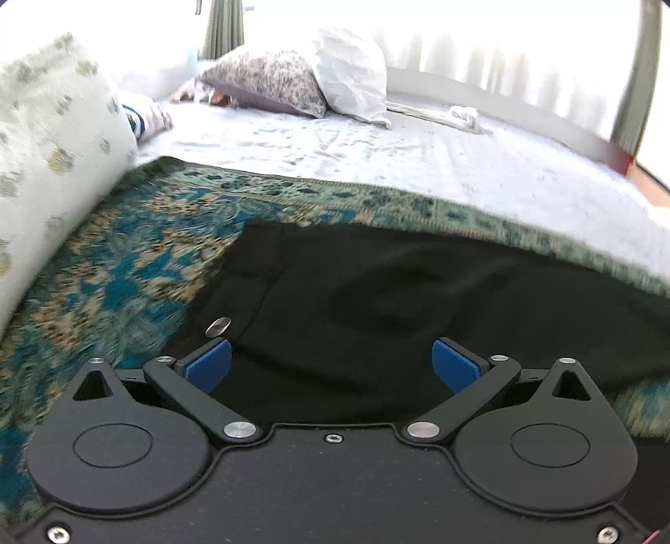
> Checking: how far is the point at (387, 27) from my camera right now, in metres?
The point at (387, 27) sits about 1.140 m away.
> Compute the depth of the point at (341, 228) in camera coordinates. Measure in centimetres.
37.0 cm from the camera.
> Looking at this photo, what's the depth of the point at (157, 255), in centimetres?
Looks like 31.5 cm.
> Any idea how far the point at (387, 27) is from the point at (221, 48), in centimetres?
About 79.7 cm apart.
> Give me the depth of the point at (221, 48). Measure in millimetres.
Around 1174 mm.
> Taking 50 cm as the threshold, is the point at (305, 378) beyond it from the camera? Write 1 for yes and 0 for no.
0
